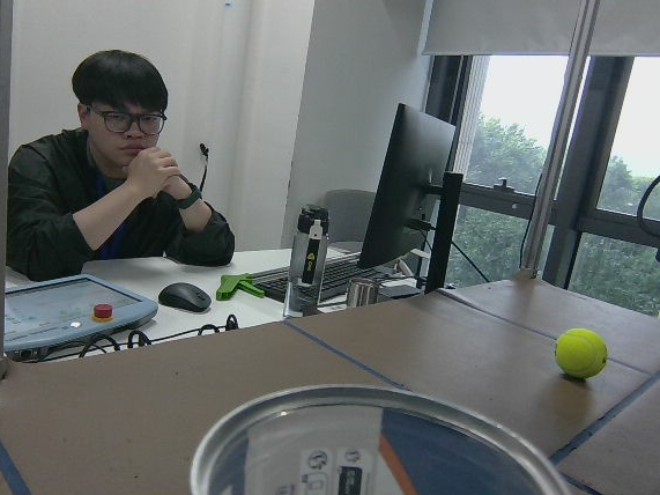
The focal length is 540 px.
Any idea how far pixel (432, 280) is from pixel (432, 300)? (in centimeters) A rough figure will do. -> 23 centimeters
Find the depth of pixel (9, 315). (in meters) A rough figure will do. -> 0.83 meters
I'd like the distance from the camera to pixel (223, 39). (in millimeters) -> 2492 millimeters
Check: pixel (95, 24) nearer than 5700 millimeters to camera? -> Yes
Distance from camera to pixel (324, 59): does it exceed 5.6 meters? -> No
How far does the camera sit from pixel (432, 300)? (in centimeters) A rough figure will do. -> 103 centimeters
